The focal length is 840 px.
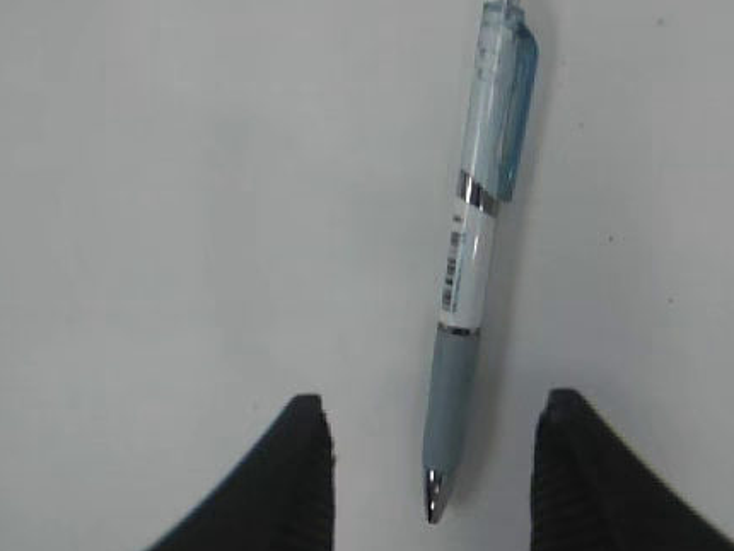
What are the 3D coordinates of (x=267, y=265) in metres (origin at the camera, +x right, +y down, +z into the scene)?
(-0.028, -0.003, 0.239)

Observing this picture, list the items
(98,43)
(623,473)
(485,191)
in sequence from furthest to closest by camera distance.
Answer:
1. (98,43)
2. (485,191)
3. (623,473)

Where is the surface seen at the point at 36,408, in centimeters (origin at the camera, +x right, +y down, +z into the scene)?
(-9.7, 3.9, 26.0)

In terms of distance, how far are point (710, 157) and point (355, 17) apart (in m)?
0.100

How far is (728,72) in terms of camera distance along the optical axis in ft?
0.678

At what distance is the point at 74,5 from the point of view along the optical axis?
0.237m

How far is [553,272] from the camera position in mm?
223

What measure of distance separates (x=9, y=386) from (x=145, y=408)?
0.138ft

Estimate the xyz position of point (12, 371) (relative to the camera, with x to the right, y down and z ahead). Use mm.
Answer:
(-104, 28, 259)

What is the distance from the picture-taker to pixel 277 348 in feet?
0.794

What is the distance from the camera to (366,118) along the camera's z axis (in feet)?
0.743

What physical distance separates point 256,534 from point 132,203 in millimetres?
175

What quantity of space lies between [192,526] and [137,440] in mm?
177

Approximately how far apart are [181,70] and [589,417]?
169mm

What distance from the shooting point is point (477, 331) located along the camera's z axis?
0.222 meters

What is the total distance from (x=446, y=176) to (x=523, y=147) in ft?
0.072

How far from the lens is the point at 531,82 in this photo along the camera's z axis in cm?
21.3

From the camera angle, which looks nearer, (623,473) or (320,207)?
(623,473)

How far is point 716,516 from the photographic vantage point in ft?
0.737

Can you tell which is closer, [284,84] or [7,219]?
[284,84]

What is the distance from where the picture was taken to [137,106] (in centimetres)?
23.9

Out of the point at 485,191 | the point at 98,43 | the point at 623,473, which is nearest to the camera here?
the point at 623,473

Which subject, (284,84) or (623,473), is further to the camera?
(284,84)
